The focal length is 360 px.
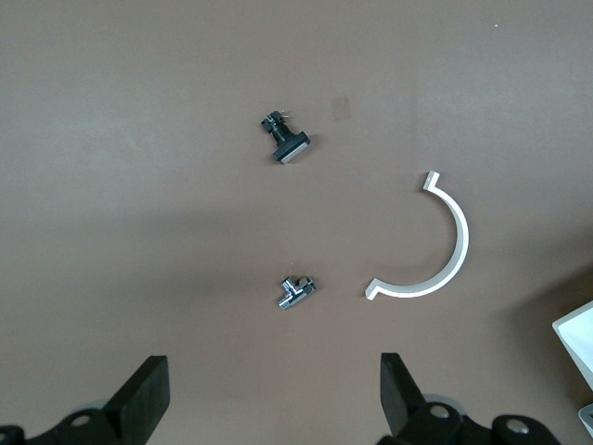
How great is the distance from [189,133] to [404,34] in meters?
0.31

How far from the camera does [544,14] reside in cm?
43.6

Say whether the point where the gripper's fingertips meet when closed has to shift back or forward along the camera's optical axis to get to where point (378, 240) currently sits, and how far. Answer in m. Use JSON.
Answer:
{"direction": "forward", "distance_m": 0.340}

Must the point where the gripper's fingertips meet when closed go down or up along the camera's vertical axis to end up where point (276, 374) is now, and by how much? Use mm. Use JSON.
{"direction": "down", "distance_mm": 167}

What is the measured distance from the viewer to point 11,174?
525 millimetres

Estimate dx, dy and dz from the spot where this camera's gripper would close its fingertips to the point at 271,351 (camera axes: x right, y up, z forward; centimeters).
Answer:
(-3.3, -13.0, 38.5)

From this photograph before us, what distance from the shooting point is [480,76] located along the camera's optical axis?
1.490 feet

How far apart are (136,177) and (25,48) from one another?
225 millimetres

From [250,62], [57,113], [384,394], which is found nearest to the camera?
[384,394]

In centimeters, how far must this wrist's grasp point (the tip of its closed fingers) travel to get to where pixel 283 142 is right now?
34.7

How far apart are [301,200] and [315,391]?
0.30 m

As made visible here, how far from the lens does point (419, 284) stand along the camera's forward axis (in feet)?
1.68

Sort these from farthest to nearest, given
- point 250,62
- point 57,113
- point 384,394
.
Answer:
point 57,113
point 250,62
point 384,394

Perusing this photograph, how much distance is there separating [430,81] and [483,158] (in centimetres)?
12.4

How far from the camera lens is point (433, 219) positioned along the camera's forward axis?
0.49 metres

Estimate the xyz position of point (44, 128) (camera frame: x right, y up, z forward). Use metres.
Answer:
(-0.363, 0.140, 0.508)

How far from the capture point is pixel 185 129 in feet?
1.62

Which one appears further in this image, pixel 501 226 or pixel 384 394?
pixel 501 226

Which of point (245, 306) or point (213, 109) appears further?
point (245, 306)

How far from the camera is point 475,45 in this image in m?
0.45

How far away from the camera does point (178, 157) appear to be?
502 millimetres

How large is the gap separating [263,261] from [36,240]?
0.35 meters

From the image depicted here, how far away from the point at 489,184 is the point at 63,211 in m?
0.61

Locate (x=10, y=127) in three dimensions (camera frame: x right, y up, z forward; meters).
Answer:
(-0.415, 0.142, 0.511)

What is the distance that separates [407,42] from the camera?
17.84 inches

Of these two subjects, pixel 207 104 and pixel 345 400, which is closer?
pixel 207 104

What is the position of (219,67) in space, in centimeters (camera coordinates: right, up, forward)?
(-10.7, 21.2, 47.5)
